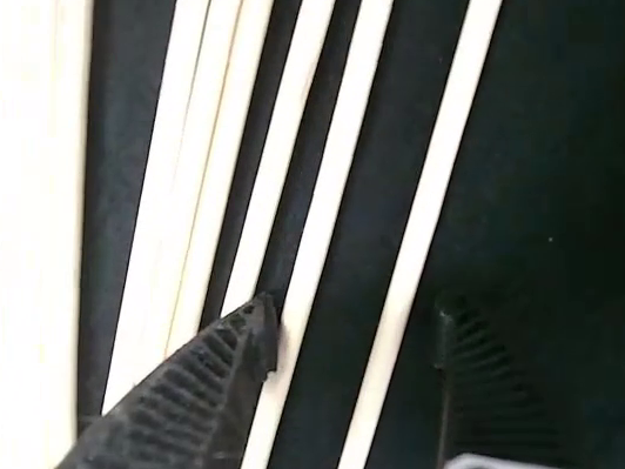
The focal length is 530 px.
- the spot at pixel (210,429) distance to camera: 9.2 centimetres
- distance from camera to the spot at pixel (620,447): 14.1 centimetres
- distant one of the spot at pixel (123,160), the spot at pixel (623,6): The spot at pixel (123,160)
